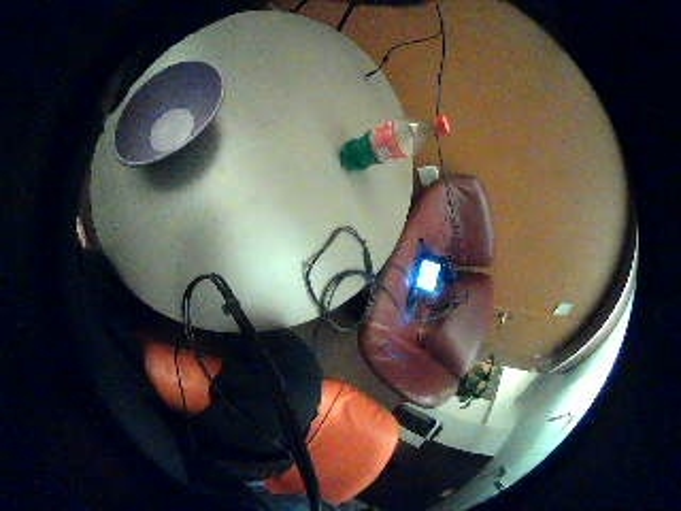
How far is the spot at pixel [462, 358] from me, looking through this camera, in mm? 405 millimetres.
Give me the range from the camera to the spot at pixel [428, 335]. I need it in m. 0.472 metres.
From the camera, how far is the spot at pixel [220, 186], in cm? 18.9 centimetres.
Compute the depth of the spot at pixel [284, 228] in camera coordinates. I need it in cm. 25.8 centimetres.
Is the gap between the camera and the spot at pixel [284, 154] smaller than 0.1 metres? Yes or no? No.
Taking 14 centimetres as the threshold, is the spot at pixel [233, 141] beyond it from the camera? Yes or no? Yes.
